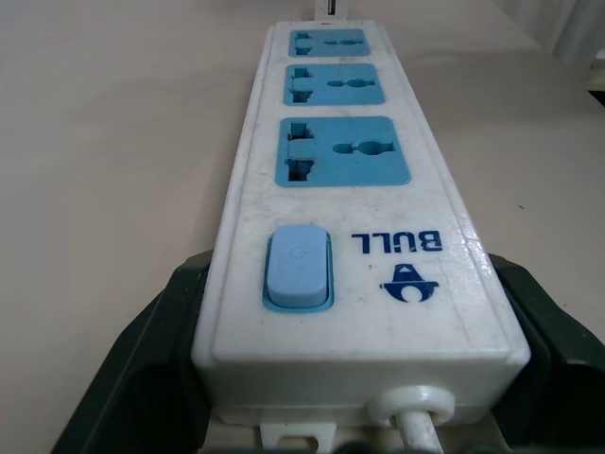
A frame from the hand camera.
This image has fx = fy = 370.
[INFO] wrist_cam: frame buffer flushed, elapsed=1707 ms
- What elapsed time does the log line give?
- The log line gives an elapsed time of 1707 ms.
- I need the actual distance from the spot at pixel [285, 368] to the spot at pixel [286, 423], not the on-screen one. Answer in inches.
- My estimate is 0.9 inches.
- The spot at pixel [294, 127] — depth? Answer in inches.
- About 4.2 inches from the camera.
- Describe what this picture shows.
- A white electrical device with blue parts and printed dark blue lettering lies on a pale surface, with dark gripper fingers on either side of its near end.
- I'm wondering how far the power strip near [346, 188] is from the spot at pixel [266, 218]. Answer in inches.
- About 0.8 inches.
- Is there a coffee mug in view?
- No, there is no coffee mug in view.
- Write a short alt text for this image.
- A white power strip with blue sockets between the dark fingers of a gripper.
